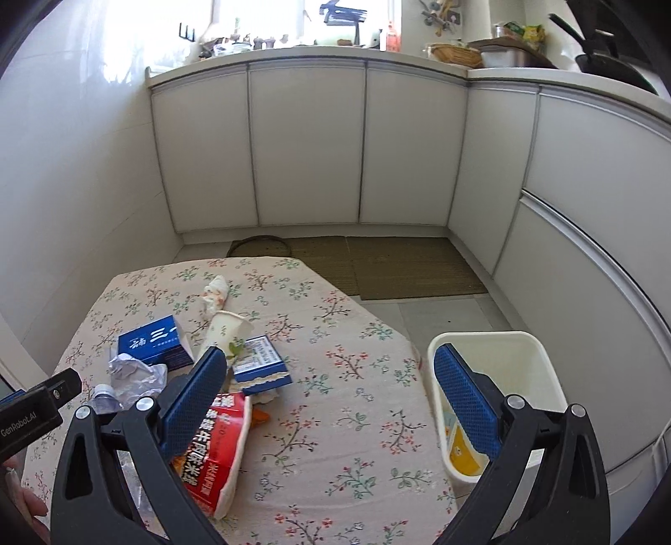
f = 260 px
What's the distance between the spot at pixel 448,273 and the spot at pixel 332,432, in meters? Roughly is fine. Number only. 0.82
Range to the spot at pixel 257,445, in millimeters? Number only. 227
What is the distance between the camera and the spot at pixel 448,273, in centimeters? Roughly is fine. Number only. 91
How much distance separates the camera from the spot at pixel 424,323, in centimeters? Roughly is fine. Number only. 73
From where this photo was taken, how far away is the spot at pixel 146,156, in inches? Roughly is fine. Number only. 28
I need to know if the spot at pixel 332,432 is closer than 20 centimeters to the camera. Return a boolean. False
